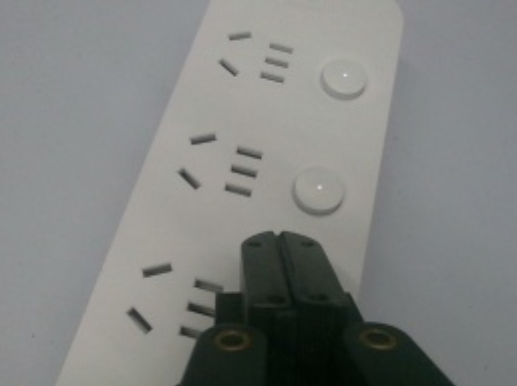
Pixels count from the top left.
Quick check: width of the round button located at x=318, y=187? 0.6 inches
